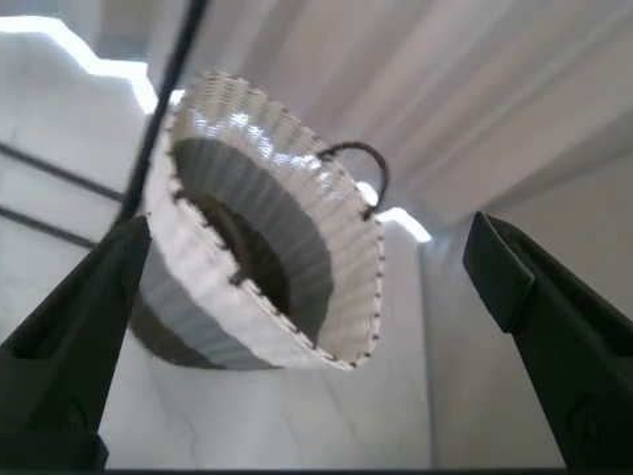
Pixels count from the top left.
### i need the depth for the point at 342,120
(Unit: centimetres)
124.6 centimetres

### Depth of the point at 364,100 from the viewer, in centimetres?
118.0 centimetres

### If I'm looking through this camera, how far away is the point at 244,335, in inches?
25.0 inches

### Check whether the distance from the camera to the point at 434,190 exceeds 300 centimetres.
Nope

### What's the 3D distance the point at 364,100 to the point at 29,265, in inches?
35.7 inches

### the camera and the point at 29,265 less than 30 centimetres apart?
Nope

